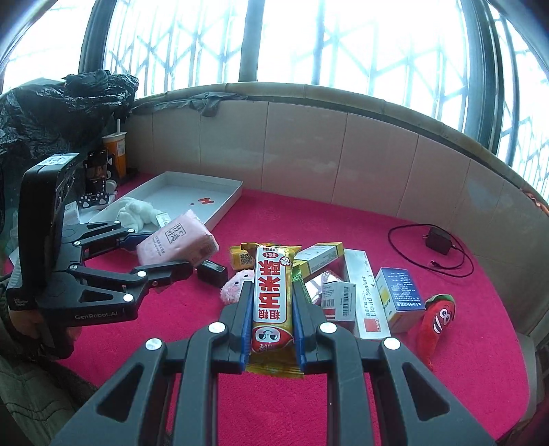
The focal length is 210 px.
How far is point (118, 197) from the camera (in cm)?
49.5
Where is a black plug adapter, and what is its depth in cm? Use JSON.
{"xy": [439, 240], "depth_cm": 39.1}
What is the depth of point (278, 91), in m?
0.469
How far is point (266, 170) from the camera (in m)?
0.559
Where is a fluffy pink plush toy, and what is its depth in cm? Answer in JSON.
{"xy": [231, 288], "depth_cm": 24.8}
